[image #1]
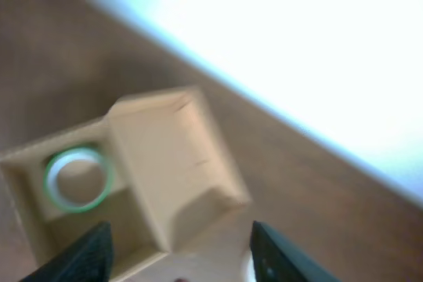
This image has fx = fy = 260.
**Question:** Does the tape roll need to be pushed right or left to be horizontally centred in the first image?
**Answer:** right

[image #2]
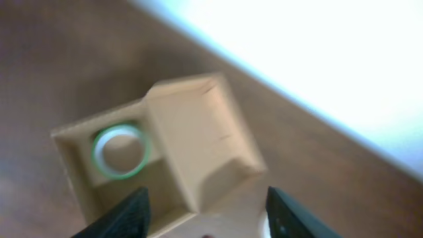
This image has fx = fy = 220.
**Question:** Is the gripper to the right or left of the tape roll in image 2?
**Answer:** right

